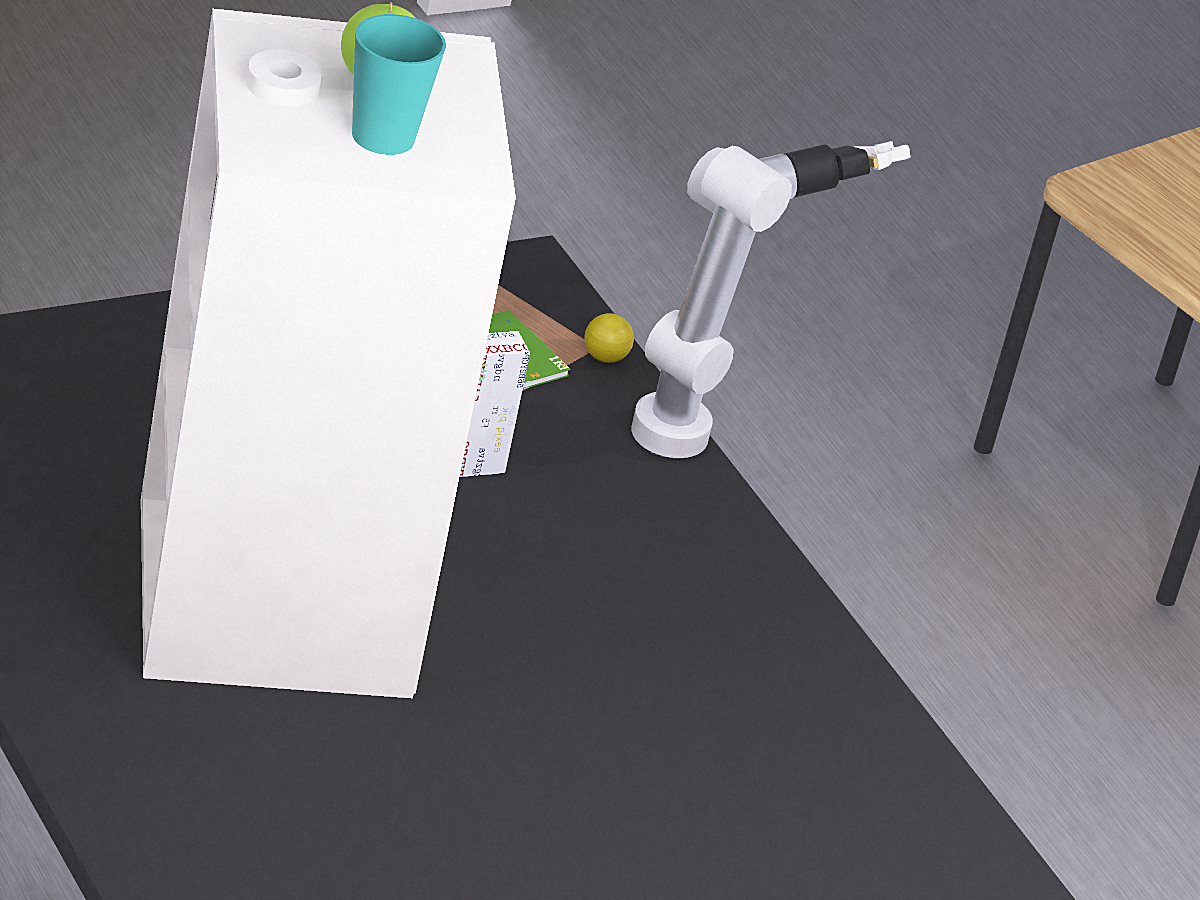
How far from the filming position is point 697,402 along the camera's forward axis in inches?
189.69

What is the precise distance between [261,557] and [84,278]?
192.0 centimetres

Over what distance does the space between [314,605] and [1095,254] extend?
2600 mm

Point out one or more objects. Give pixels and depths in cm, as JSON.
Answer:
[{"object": "ball", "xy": [609, 338], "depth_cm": 492.0}]

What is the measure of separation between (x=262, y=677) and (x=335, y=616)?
10.8 centimetres

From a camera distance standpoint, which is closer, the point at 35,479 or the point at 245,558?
the point at 245,558

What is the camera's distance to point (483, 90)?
420.5cm

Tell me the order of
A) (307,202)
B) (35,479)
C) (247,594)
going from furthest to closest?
(35,479) → (247,594) → (307,202)

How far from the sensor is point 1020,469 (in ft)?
20.263

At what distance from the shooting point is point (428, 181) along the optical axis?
4060 mm

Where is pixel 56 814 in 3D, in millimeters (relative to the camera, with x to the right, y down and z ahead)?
(-529, 355, 4190)

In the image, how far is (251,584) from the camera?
14.146 feet

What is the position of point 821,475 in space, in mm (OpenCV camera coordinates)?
(313, 36, 6078)

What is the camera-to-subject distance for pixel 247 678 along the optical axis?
4.387 meters

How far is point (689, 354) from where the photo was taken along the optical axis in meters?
4.758

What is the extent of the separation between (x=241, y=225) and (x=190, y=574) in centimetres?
42.6

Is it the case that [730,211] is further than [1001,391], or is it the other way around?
[1001,391]

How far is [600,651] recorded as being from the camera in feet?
14.893
